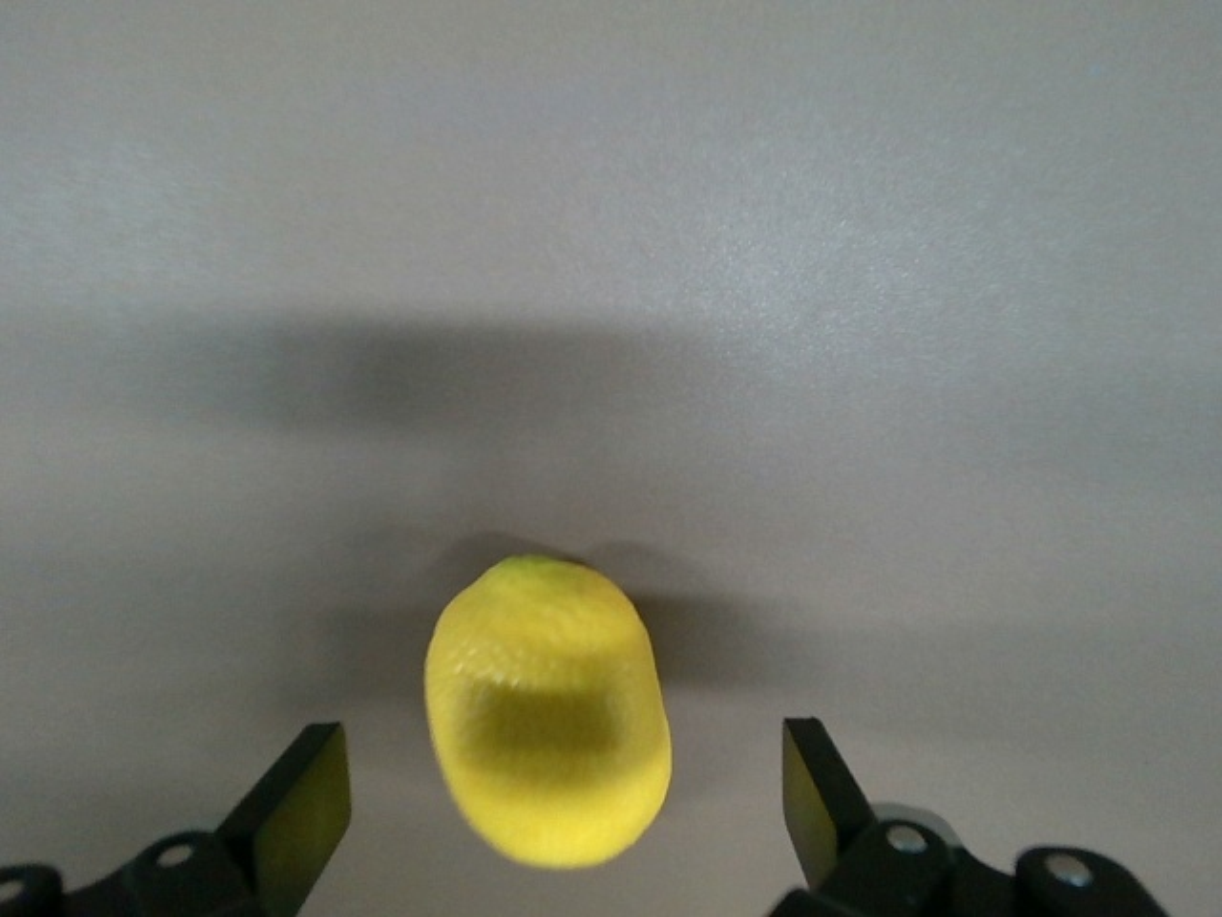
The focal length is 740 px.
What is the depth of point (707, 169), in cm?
19.4
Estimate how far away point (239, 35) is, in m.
0.191
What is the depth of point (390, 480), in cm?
21.4
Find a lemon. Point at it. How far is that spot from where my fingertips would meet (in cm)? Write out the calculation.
Where the fingertips would meet: pixel (567, 730), depth ≈ 16.4 cm
Lemon: pixel (548, 730), depth ≈ 18.2 cm
Forward = object depth - fingertip depth = 18.2 - 16.4 = 1.8 cm
Right of the fingertips ≈ -0.6 cm
Down from the fingertips ≈ 0.7 cm
Distance = √(forward² + right² + down²) = √(1.8² + (-0.6)² + 0.7²) = 2.0 cm
